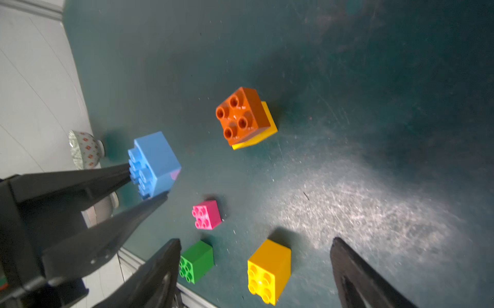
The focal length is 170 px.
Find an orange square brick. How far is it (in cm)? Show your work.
Pixel: (240, 114)
Opposite edges: (221, 123), (262, 106)
Apparent size = sqrt((262 - 221)**2 + (123 - 106)**2) = 44 px
Physical size ~ 3.6 cm
Depth = focal length * physical size / apparent size = 170 * 3.6 / 44 = 13.9 cm
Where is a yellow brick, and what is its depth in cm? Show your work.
Pixel: (270, 263)
Opposite edges: (248, 260), (287, 281)
Apparent size = sqrt((287 - 248)**2 + (281 - 260)**2) = 44 px
Physical size ~ 4.8 cm
Depth = focal length * physical size / apparent size = 170 * 4.8 / 44 = 18.5 cm
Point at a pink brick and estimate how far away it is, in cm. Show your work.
Pixel: (204, 212)
Opposite edges: (196, 218), (219, 212)
Apparent size = sqrt((219 - 196)**2 + (218 - 212)**2) = 24 px
Physical size ~ 3.5 cm
Depth = focal length * physical size / apparent size = 170 * 3.5 / 24 = 24.8 cm
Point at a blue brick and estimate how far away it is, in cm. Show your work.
Pixel: (155, 165)
Opposite edges: (130, 173), (175, 155)
Apparent size = sqrt((175 - 130)**2 + (173 - 155)**2) = 48 px
Physical size ~ 3.6 cm
Depth = focal length * physical size / apparent size = 170 * 3.6 / 48 = 12.8 cm
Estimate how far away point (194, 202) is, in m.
0.284
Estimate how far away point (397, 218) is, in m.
0.131
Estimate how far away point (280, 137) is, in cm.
17.7
